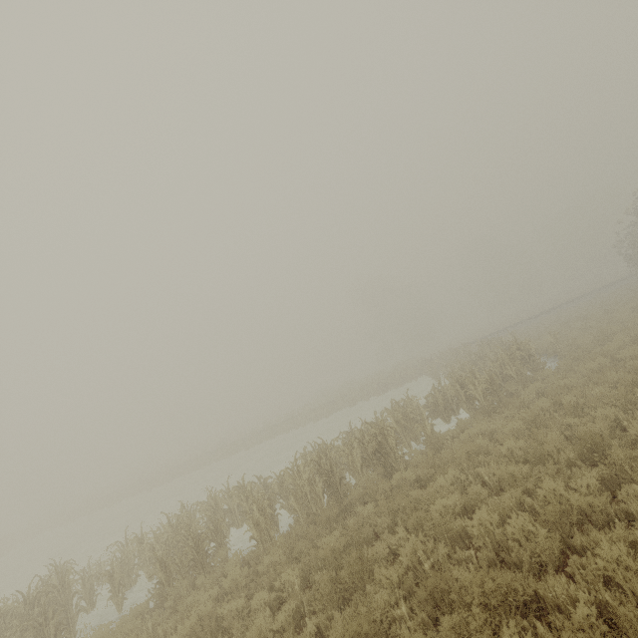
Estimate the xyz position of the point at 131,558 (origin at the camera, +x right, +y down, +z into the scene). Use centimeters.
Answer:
(-653, 833, 1109)

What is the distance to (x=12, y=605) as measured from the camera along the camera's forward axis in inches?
332

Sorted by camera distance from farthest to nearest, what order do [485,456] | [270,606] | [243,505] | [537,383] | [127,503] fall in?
[127,503] → [537,383] → [243,505] → [485,456] → [270,606]

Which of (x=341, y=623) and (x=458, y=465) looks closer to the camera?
(x=341, y=623)

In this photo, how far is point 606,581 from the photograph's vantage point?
399 centimetres

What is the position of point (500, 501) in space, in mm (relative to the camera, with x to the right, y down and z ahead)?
(3596, 3615, 6305)

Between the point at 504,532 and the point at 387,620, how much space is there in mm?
2286

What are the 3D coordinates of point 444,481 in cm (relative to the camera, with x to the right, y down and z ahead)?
(300, 391, 764)

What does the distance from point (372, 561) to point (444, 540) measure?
57.7 inches

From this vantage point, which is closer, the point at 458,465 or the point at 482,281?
the point at 458,465

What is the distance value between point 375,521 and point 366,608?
294 centimetres

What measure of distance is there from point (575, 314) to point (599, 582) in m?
28.2

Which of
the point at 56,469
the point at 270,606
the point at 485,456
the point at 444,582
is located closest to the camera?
the point at 444,582

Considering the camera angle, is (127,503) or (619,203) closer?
(127,503)

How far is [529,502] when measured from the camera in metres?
5.91

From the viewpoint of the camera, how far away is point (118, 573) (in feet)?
31.8

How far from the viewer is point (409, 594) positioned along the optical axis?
522 cm

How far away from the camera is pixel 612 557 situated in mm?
3949
